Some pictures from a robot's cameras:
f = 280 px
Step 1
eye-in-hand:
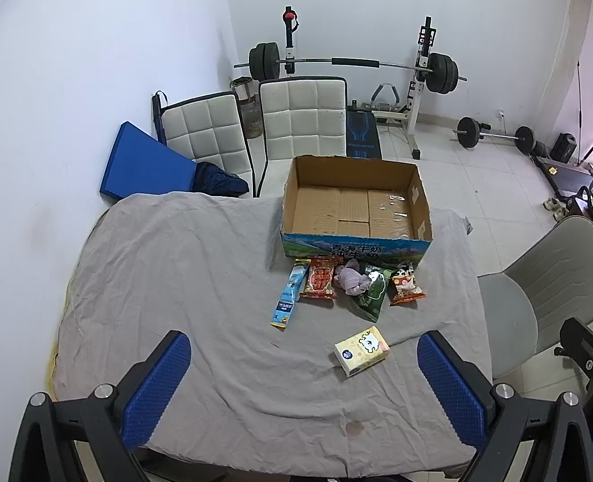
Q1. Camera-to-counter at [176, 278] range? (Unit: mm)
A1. 607 mm

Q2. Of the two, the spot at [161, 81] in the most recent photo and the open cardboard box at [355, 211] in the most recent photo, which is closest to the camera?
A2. the open cardboard box at [355, 211] in the most recent photo

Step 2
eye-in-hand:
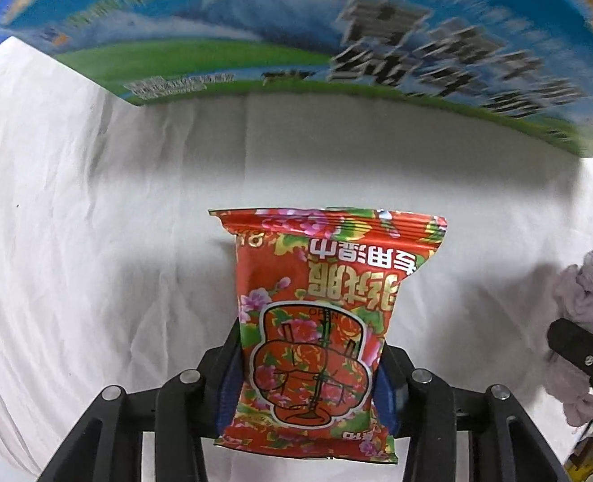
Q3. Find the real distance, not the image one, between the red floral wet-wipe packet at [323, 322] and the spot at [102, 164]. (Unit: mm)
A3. 150 mm

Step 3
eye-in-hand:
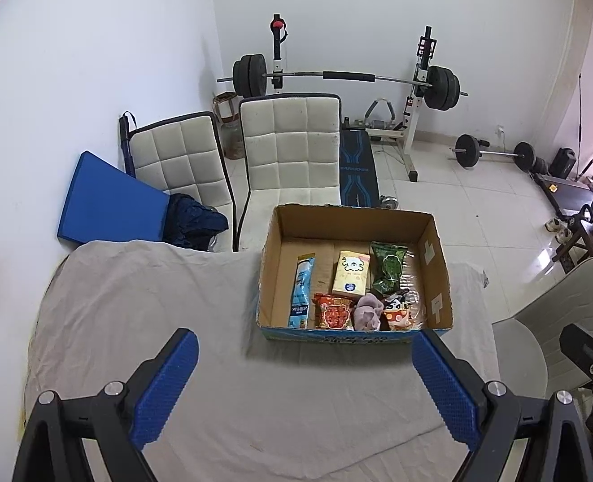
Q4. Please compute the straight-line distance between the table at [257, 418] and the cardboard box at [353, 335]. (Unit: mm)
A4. 226 mm

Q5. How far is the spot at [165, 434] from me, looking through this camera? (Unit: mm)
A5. 375 mm

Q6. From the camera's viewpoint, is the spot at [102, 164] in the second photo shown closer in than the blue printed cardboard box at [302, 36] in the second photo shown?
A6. no

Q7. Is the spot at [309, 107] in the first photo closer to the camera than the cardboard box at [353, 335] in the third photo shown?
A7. no

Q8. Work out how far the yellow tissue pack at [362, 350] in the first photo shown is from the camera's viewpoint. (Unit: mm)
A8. 454 mm

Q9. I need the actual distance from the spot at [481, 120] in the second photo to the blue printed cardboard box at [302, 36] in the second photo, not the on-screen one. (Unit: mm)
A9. 121 mm

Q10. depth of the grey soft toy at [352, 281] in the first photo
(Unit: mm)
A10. 518 mm

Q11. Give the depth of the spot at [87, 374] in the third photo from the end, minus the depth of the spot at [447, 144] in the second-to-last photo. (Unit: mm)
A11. 333 mm

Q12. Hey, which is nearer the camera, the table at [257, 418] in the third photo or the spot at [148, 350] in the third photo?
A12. the table at [257, 418] in the third photo

